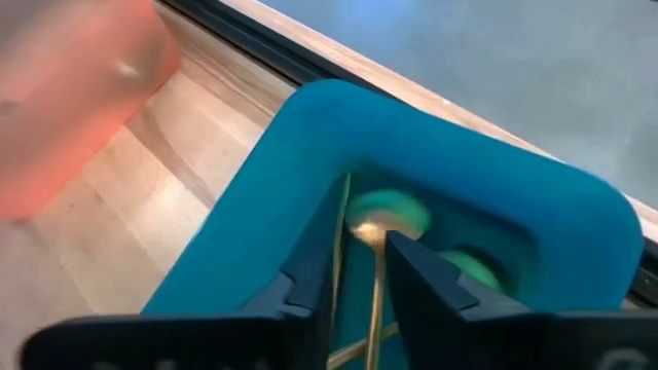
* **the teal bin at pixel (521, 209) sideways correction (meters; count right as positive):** +0.063
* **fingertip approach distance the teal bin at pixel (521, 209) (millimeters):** 24
